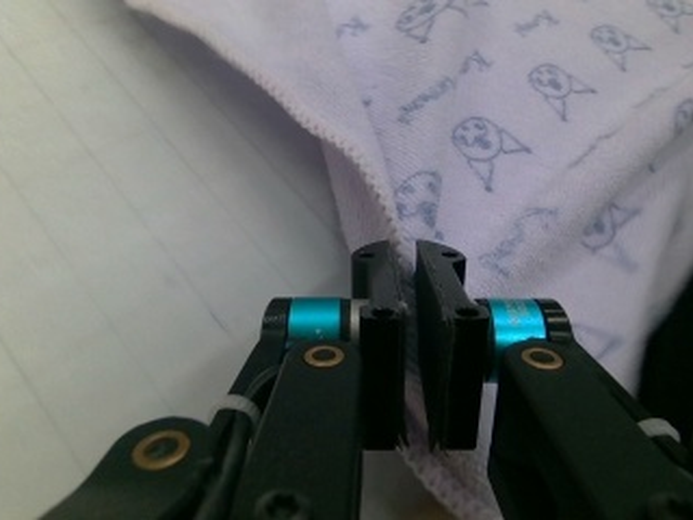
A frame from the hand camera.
depth of the cloth located at (548, 131) (centimetres) ... 16.7
depth at the surface at (289, 269) (centimetres) ... 12.9
range to the surface at (189, 55) (centimetres) ... 15.9
